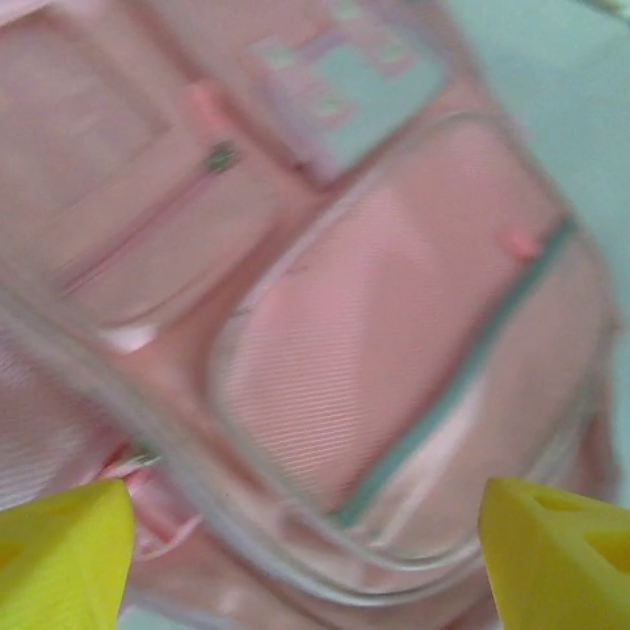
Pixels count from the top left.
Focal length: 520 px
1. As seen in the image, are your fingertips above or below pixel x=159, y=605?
Above.
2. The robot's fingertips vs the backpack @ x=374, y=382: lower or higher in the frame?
Lower.
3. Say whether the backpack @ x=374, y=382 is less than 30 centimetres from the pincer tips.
Yep.
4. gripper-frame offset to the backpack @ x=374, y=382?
Right 3.1 centimetres, down 5.6 centimetres and forward 12.1 centimetres.
